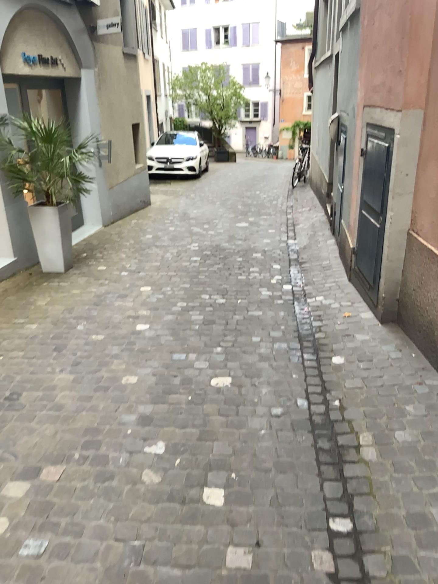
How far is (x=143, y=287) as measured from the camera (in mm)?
4512

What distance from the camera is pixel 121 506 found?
6.47 feet

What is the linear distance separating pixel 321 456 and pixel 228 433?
466 mm

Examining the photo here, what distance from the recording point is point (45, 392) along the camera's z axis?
2.80 metres

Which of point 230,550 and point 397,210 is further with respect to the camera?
point 397,210

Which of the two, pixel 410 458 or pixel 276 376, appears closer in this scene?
pixel 410 458

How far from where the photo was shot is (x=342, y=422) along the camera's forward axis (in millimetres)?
2504

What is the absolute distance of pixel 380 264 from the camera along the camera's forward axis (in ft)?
11.3

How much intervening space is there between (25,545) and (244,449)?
1.00 metres

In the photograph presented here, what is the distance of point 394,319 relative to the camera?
3514 mm

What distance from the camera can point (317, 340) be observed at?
11.2 ft

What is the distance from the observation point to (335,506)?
1963 millimetres

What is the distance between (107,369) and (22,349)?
0.70 meters

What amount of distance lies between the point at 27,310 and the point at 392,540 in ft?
10.5

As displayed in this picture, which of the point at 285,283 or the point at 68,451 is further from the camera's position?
the point at 285,283

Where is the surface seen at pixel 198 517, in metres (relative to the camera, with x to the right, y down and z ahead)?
(-0.08, 0.91, 1.92)

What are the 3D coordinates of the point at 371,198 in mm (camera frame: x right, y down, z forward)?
(1170, -663, 3711)

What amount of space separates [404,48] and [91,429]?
116 inches

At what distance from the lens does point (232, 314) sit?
3910 mm

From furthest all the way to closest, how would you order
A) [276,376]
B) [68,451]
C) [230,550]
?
[276,376]
[68,451]
[230,550]

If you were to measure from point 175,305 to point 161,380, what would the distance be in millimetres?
1227

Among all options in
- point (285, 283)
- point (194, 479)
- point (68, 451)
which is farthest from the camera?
point (285, 283)

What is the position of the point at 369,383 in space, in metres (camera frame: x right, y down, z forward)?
(0.87, 0.56, 2.80)
